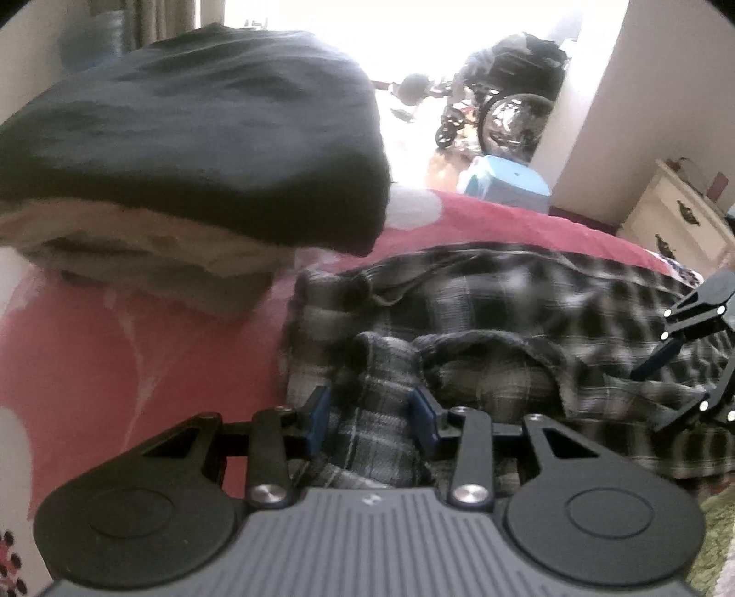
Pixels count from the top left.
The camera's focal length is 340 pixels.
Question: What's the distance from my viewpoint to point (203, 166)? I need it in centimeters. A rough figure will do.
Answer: 11 centimeters

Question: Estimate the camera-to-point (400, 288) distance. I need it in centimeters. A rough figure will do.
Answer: 21 centimeters

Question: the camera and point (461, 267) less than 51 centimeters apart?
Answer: yes

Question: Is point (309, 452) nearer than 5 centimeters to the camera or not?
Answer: no

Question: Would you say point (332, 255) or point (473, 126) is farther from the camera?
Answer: point (473, 126)

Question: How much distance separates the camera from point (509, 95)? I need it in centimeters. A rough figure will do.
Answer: 131 centimeters

